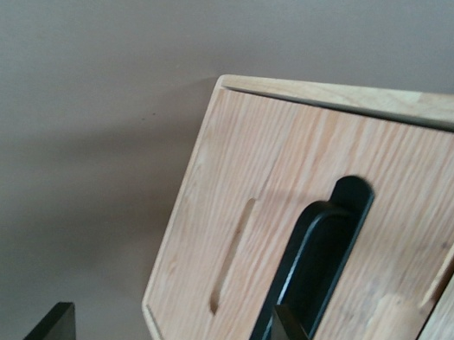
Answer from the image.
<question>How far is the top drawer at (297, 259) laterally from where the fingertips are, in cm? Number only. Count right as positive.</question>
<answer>7.8</answer>
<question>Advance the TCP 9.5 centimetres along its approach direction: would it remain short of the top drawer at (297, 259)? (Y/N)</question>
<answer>N</answer>
